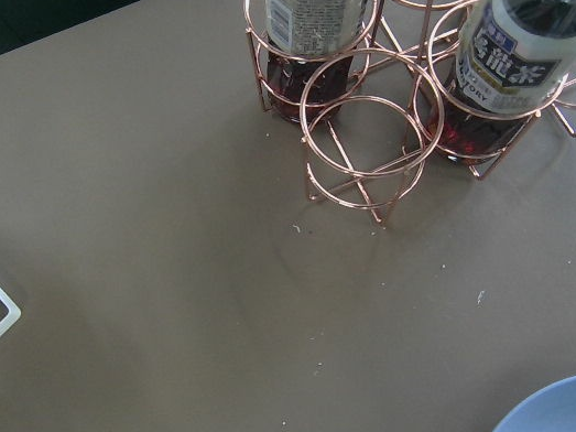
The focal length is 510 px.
Prompt: Is pixel <29, 96> less than 20 cm out from the lens? Answer yes or no.
Response: No

Prompt: Length of the straight line joining pixel <358, 123> and pixel <29, 96>?
Response: Roughly 28.9 cm

Prompt: How far away from the viewer does pixel <88, 387> sit?
Response: Roughly 38.1 cm

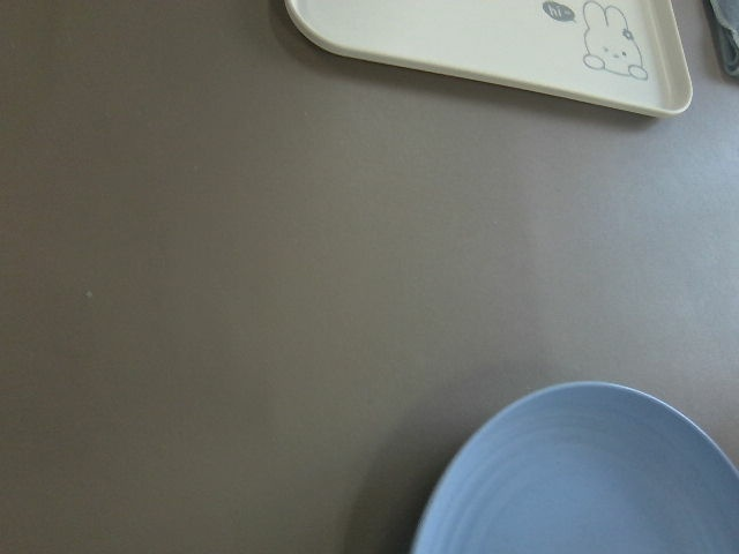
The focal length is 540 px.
Prompt: Is pixel <199, 499> less than 40 cm out from the lens? Answer yes or no.
Response: Yes

Prompt: Length of the straight line joining pixel <580, 366> and pixel <199, 499>?
Response: Roughly 21.7 cm

Prompt: How far away from the viewer does pixel <580, 366> sit?
Response: Roughly 31.3 cm

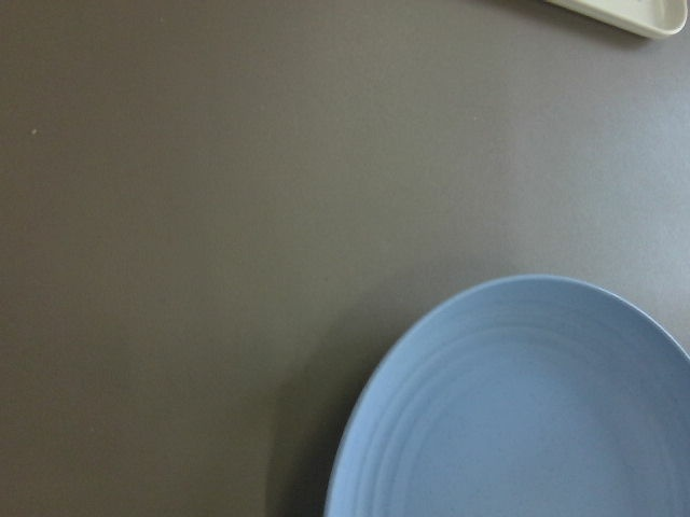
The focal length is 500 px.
Prompt: Is pixel <102, 360> less than 40 cm out from the lens? Answer yes or no.
Response: Yes

Prompt: Length of the straight line joining pixel <588, 372> and pixel <102, 360>?
Response: Roughly 23.7 cm

Prompt: How far away from the viewer does pixel <667, 394> sit?
Response: Roughly 27.1 cm

